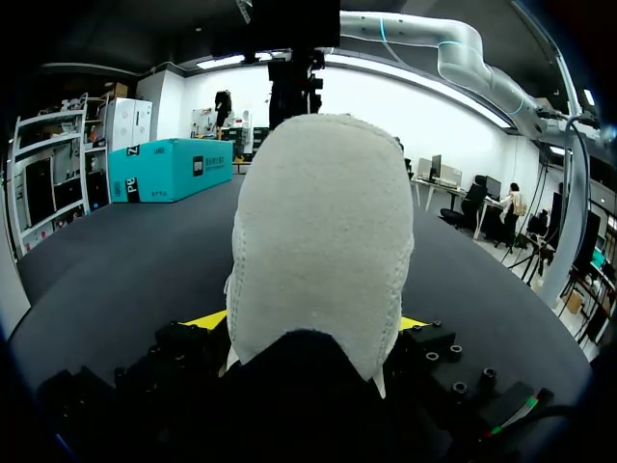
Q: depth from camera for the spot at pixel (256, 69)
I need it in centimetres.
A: I'd say 249.0 centimetres.
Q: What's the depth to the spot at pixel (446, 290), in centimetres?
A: That's 18.1 centimetres.
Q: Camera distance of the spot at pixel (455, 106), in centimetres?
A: 245.6 centimetres from the camera.
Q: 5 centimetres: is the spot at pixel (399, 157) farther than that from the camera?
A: yes
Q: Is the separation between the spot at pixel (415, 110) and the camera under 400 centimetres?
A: yes
